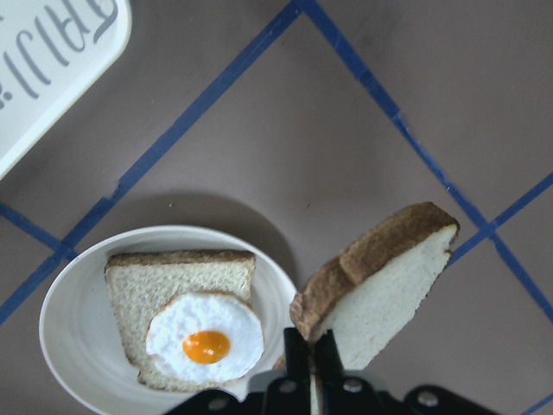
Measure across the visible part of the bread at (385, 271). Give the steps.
Physical size ≈ 6.3 cm
Endpoints: (332, 328), (442, 211)
Size in the image = √((442 − 332)² + (328 − 211)²) = 161 px
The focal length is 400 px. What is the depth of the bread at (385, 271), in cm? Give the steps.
Distance = focal length × physical size / size in the image = 400 × 6.3 / 161 = 15.7 cm
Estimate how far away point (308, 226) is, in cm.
31.3
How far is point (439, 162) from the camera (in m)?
0.30
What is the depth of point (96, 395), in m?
0.33
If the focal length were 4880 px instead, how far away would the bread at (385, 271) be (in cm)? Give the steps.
Distance = focal length × physical size / size in the image = 4880 × 6.3 / 161 = 191.0 cm
